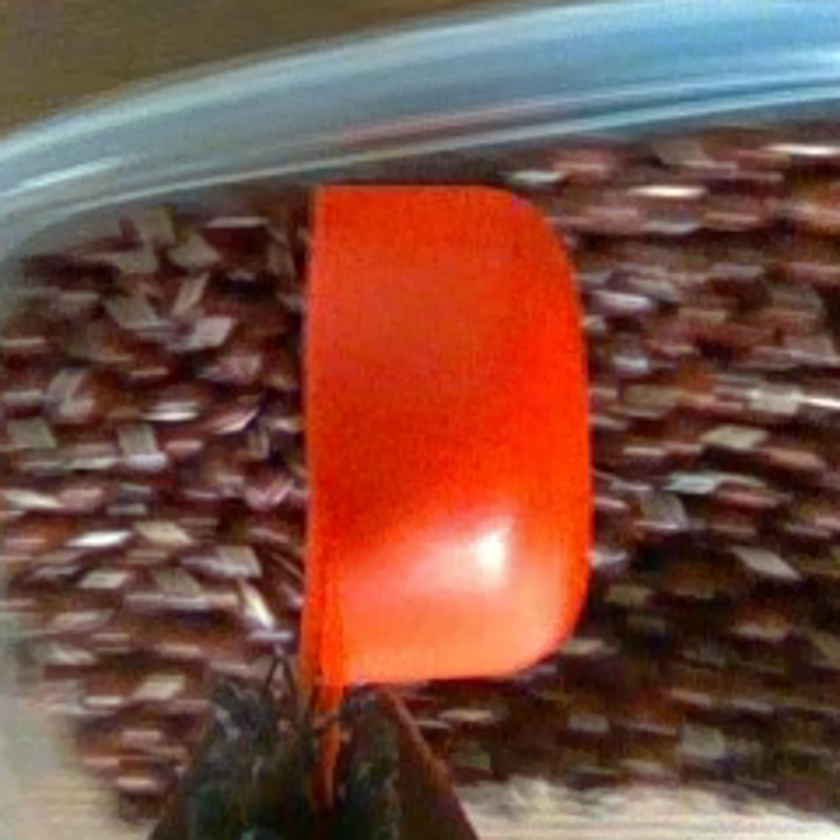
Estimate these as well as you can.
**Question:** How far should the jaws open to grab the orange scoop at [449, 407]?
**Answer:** 2.7cm

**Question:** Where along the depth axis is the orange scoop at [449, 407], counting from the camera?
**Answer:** 10.6cm

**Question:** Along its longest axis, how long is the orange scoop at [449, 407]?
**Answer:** 4.8cm

